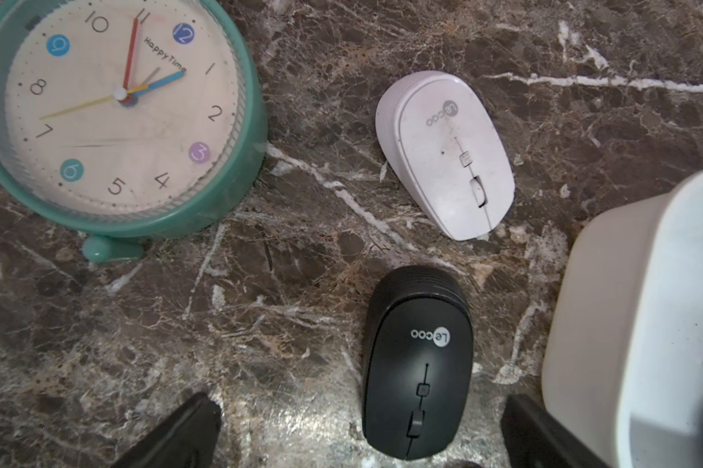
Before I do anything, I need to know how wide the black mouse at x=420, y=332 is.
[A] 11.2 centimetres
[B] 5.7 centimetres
[B] 5.7 centimetres

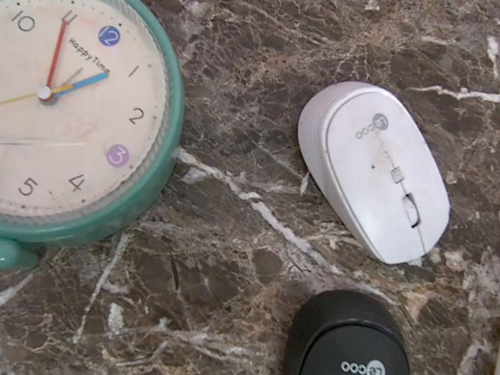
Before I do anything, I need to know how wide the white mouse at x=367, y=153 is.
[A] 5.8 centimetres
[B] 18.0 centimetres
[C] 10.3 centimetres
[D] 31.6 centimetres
[A] 5.8 centimetres

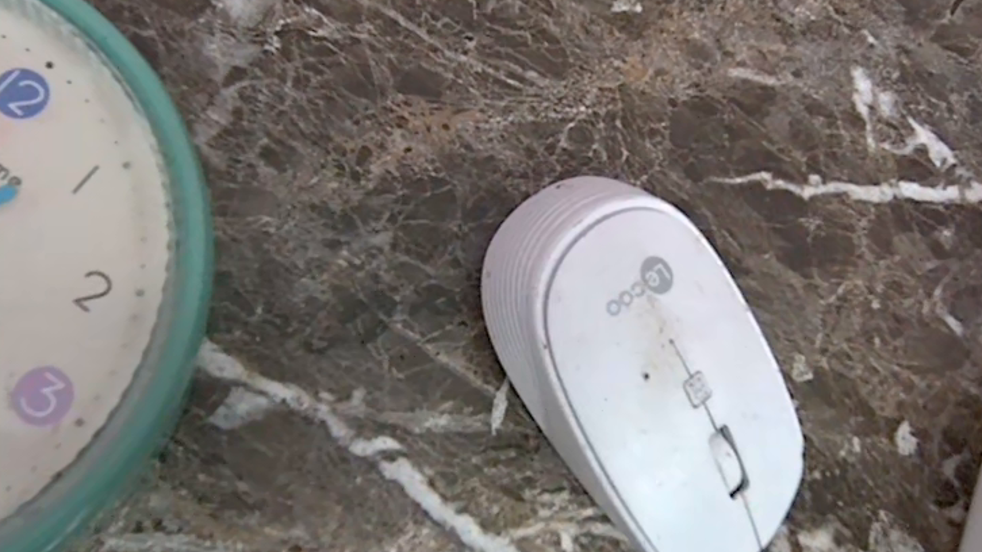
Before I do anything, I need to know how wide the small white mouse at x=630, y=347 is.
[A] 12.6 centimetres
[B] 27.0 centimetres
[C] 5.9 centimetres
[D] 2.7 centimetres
[C] 5.9 centimetres

